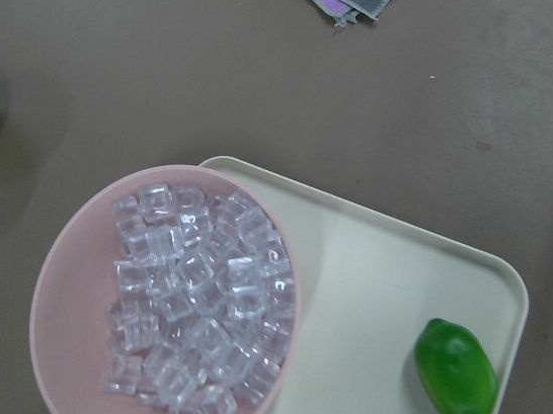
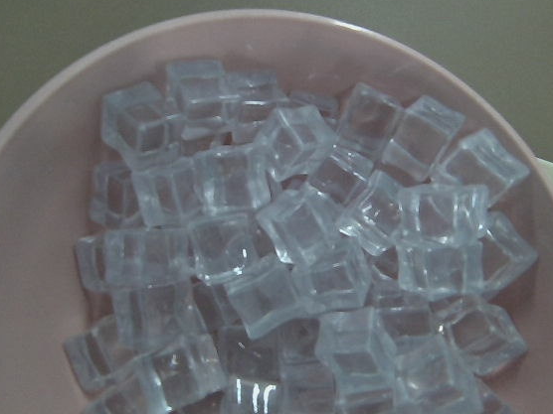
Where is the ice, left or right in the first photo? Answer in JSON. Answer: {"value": "left"}
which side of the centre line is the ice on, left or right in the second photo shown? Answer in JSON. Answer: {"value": "right"}
